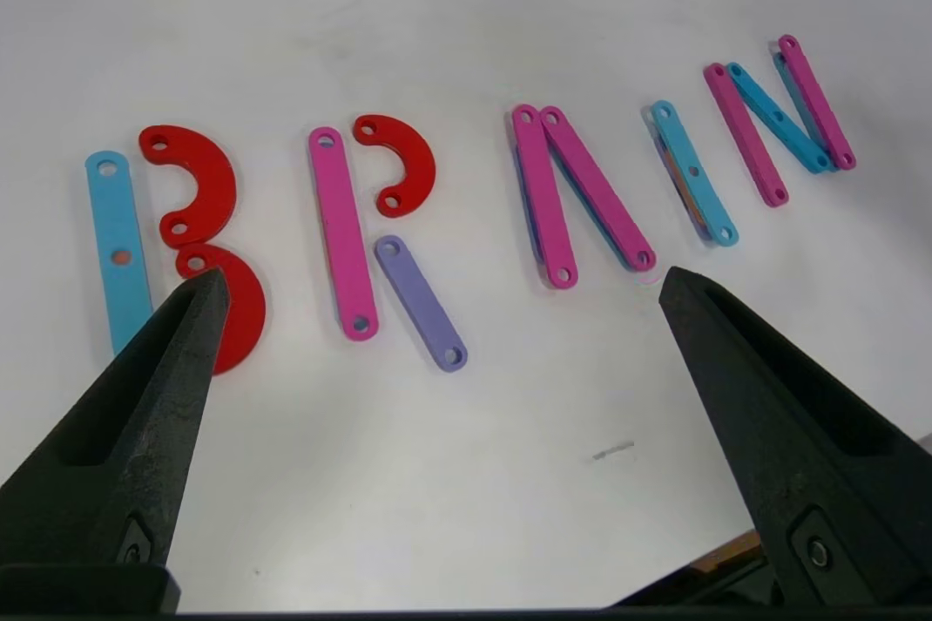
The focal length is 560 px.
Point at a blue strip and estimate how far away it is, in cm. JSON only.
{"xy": [107, 164], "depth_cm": 29.5}
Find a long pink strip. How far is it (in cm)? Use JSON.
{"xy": [544, 201], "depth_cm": 36.0}
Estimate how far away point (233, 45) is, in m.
0.347
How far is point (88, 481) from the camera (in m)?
0.071
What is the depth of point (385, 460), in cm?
29.7
